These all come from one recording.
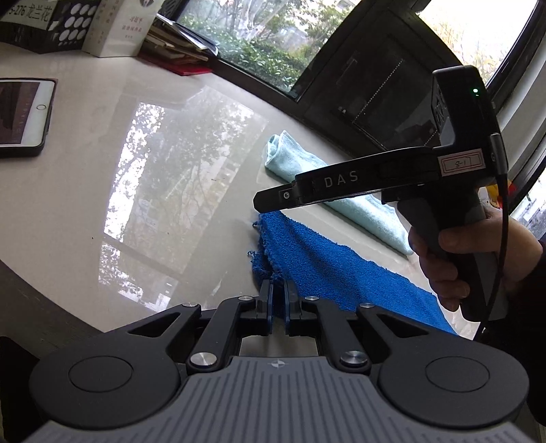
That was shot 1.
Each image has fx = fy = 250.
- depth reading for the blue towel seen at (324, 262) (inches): 9.1
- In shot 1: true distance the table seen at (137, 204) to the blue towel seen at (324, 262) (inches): 6.5
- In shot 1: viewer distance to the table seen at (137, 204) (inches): 6.5
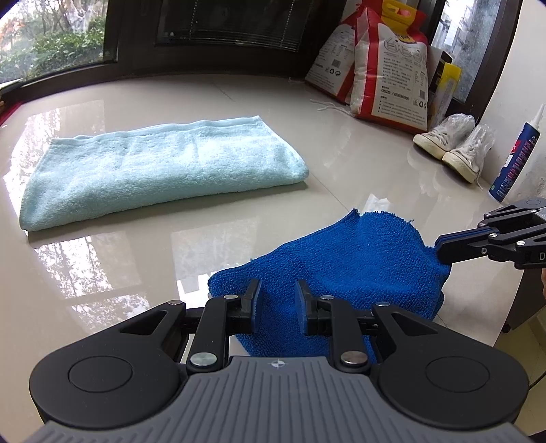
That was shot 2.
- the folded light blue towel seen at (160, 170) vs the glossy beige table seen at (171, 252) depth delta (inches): 1.1
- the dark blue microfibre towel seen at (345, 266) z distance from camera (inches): 7.4
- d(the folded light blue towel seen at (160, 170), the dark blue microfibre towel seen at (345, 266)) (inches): 7.1
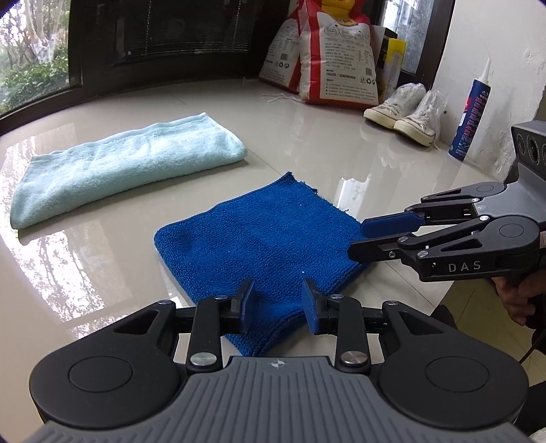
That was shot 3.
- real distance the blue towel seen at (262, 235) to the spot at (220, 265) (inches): 1.8
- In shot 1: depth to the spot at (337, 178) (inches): 5.8
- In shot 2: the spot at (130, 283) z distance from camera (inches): 6.1
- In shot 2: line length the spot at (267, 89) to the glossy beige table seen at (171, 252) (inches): 22.7
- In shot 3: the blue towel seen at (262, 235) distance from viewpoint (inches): 8.3
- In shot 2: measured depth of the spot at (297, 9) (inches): 25.5
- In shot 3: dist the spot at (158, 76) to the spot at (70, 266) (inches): 29.4
